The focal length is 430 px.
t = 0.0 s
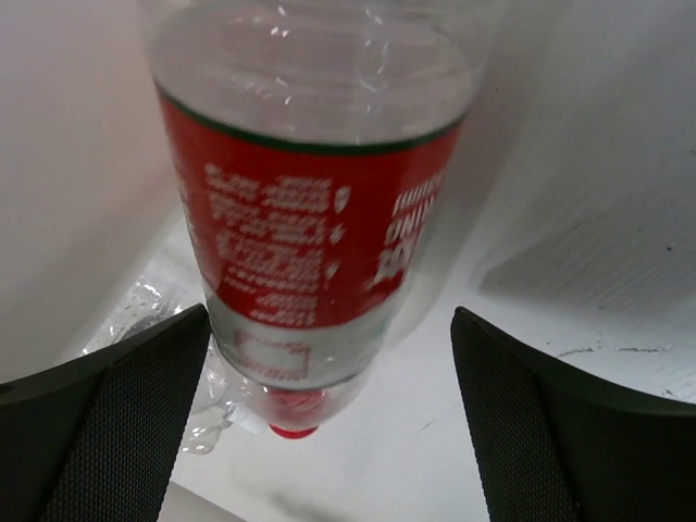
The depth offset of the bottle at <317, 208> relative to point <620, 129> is -0.8 in.
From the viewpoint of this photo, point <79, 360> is 3.6 in away.
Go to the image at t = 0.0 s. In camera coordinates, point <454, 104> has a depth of 4.4 in.
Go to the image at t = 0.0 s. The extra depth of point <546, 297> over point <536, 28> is 2.1 in.
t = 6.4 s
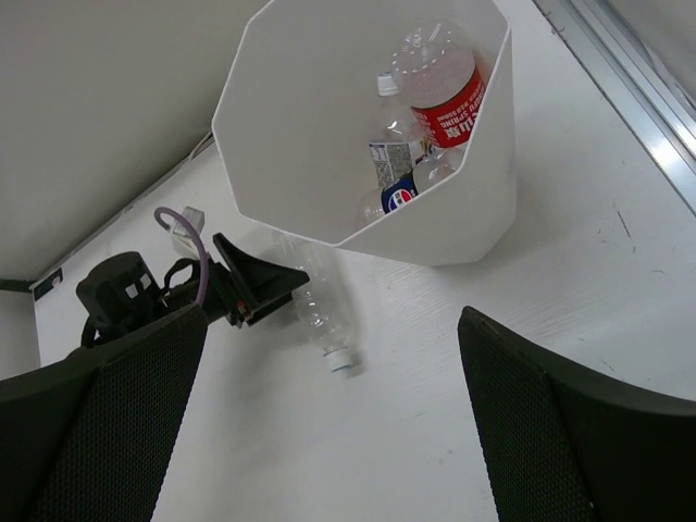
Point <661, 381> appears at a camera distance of 15.9 in.
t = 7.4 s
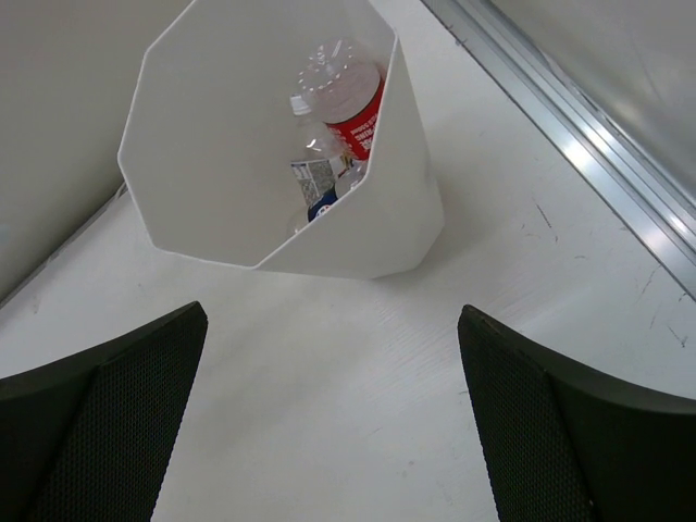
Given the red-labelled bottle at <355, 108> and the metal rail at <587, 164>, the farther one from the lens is the metal rail.
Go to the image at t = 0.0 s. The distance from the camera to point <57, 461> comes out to 2.8 in.
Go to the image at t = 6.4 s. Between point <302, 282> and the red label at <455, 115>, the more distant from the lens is point <302, 282>.
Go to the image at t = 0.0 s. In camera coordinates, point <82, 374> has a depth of 3.4 in.
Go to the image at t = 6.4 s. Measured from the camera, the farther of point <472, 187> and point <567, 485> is point <472, 187>.
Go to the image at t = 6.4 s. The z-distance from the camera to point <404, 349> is 20.9 in.
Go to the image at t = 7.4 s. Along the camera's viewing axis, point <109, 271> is 28.4 in out.
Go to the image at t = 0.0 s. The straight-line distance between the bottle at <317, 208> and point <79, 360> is 2.5 in.
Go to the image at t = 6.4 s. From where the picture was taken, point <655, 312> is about 16.4 in away.
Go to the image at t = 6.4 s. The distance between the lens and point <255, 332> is 25.4 in.
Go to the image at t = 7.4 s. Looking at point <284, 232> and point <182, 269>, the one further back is point <182, 269>.
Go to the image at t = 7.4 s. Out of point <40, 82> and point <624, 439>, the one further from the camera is point <40, 82>.
